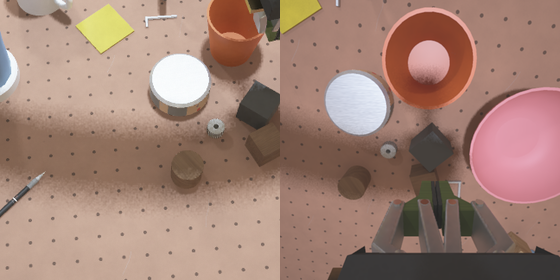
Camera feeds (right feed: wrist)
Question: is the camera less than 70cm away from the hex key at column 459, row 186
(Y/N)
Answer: Y.

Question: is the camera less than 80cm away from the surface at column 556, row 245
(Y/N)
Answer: Y.

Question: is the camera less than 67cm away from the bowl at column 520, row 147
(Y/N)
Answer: Y.

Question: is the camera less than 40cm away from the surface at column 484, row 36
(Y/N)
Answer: Y.

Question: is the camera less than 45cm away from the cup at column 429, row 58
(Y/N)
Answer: Y.

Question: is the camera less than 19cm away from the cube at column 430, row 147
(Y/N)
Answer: N.

